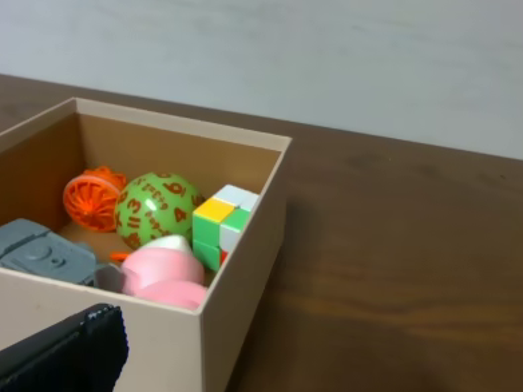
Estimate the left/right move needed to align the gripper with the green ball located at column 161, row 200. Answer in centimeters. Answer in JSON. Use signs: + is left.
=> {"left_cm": 11.9}
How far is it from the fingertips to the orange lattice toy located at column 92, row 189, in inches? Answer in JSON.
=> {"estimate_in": 12.2}
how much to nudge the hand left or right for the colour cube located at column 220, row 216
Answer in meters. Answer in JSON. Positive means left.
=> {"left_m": 0.077}
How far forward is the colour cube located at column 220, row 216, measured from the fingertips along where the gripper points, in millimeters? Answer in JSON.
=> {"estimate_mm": 202}
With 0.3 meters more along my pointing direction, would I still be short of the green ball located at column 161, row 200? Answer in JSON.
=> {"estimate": false}
